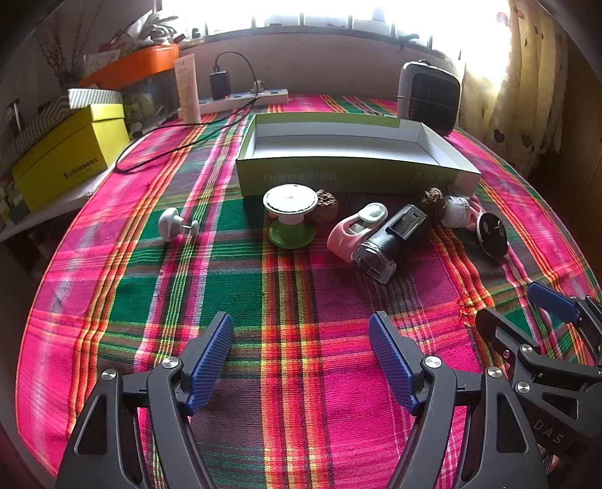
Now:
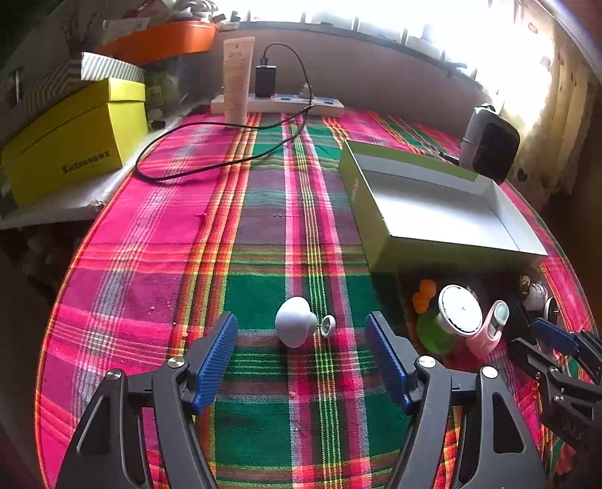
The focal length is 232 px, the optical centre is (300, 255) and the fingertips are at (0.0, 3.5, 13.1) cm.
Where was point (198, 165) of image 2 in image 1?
[155, 156]
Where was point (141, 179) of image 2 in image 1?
[118, 172]
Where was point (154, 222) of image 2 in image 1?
[120, 195]
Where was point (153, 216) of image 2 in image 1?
[120, 191]
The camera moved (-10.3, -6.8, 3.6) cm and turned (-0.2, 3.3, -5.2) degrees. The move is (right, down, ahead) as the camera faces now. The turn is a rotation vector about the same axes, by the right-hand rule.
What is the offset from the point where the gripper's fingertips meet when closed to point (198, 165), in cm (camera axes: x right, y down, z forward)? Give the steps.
Same point in image 1: (155, 156)
Lens distortion: too large to triangulate
Depth by eye ~ 22.3 cm
Right of the camera ~ -11.2 cm
Down from the camera ~ -9.9 cm
From the fingertips = (right, down, depth) - fingertips = (-11.2, -9.9, 22.3) - (0.0, 3.5, 13.1) = (-11.2, -13.4, 9.2) cm
Would the fingertips close on that exact spot? no
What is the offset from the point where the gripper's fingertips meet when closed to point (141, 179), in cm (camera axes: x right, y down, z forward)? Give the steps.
Same point in image 1: (118, 172)
Lens distortion: too large to triangulate
Depth by eye ~ 20.5 cm
Right of the camera ~ -17.9 cm
Down from the camera ~ -8.6 cm
From the fingertips = (right, down, depth) - fingertips = (-17.9, -8.6, 20.5) - (0.0, 3.5, 13.1) = (-17.9, -12.1, 7.4) cm
Would the fingertips close on that exact spot? no
